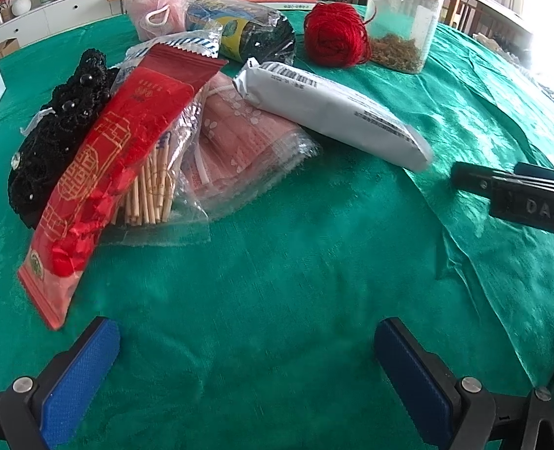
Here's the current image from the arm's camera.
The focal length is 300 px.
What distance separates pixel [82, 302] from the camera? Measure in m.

0.109 meters.

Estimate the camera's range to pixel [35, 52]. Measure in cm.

Roughly 30.3 centimeters from the viewpoint.

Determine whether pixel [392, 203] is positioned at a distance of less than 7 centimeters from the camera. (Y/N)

N.

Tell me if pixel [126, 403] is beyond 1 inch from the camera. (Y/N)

Y.

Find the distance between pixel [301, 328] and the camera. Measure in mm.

Its depth is about 117 millimeters.

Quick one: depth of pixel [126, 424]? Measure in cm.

Its depth is about 8.3 centimeters.

